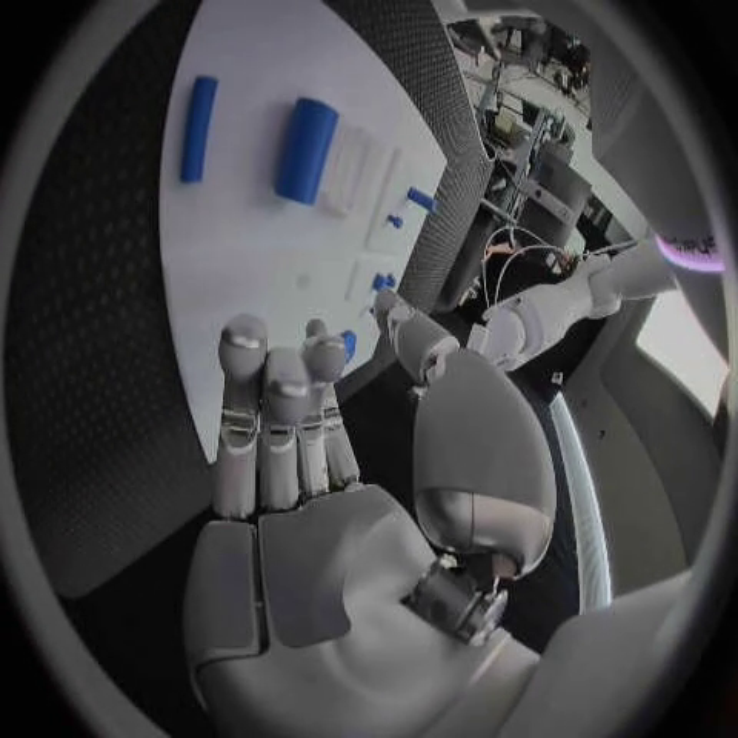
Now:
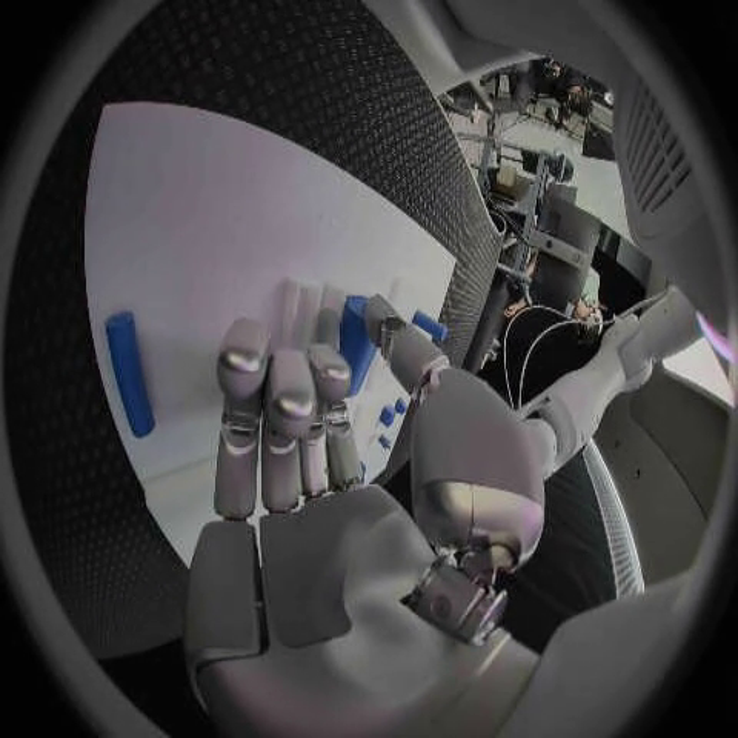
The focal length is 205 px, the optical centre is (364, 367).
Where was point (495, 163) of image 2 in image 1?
[495, 107]
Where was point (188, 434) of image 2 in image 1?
[215, 218]
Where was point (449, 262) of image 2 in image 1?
[441, 160]
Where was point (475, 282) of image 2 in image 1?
[463, 196]
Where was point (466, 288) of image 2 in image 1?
[454, 197]
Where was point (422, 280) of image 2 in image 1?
[417, 162]
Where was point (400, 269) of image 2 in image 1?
[401, 142]
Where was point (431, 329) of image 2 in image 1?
[424, 200]
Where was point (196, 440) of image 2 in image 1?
[220, 228]
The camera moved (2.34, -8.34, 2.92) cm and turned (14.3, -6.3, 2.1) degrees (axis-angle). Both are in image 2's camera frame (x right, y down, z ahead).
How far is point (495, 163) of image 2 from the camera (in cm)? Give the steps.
In image 1: (495, 107)
Lens distortion: too large to triangulate
Estimated depth ≈ 86.2 cm
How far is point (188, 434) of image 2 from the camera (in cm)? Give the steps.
In image 1: (215, 218)
Lens distortion: too large to triangulate
Estimated depth ≈ 10.3 cm
